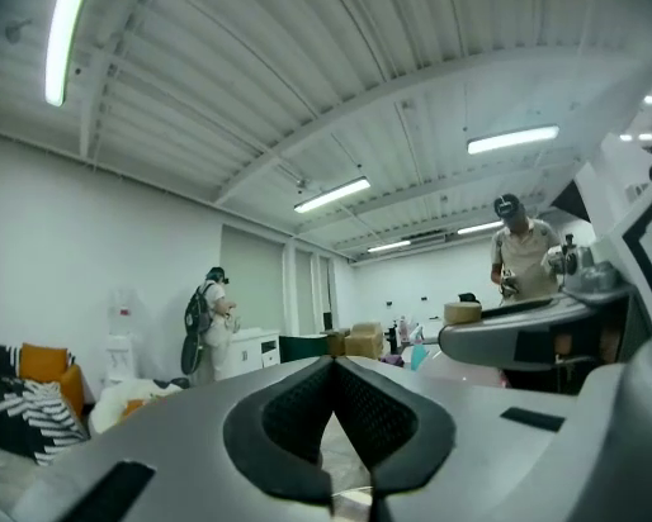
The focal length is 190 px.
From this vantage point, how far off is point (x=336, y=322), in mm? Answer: About 4633 millimetres.
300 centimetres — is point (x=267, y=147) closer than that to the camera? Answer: yep
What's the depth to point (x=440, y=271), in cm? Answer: Estimated at 450.0 centimetres.
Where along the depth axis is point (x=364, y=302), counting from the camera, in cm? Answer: 529.3 centimetres.
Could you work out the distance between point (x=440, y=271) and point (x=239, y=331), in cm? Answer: Estimated: 472.5 centimetres.
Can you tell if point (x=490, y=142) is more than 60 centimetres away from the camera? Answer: yep
